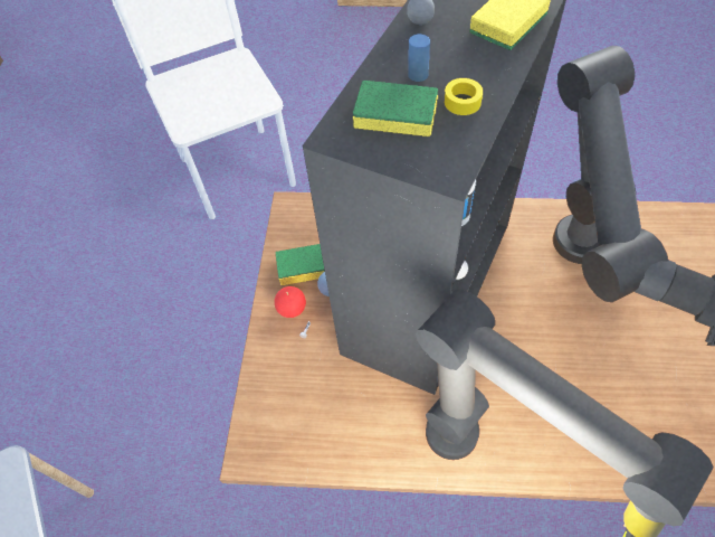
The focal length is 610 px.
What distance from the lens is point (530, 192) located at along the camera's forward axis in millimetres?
2622

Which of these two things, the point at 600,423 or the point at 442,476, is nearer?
the point at 600,423

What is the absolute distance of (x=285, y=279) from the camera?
1.325 meters

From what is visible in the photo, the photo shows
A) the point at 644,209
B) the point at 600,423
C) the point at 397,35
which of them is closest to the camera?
the point at 600,423

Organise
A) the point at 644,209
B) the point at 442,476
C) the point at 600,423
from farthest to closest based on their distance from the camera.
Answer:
the point at 644,209 > the point at 442,476 > the point at 600,423

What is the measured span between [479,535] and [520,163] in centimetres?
124.3

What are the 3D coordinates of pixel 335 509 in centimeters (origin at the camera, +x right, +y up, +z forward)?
(-6.9, -77.4, 195.4)

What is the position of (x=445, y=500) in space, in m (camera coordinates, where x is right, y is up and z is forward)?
(0.284, -0.748, 1.949)

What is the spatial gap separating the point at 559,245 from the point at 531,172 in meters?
1.440

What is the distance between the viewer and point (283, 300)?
49.46 inches

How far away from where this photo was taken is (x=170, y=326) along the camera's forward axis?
2.354m

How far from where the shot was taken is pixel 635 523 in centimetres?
81.6

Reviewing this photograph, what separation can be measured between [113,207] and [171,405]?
0.999 meters

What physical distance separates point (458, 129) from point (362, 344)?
51.9 centimetres

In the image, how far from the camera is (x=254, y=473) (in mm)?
1126

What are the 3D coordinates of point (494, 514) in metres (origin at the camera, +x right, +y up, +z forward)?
(0.437, -0.781, 1.918)

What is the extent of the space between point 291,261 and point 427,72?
63.8cm

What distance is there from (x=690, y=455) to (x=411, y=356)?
0.486 m

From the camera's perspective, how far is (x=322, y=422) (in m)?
1.171

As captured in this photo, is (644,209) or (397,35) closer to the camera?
(397,35)

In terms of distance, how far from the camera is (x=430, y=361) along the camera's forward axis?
1.074 m

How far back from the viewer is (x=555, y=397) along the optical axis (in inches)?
29.95
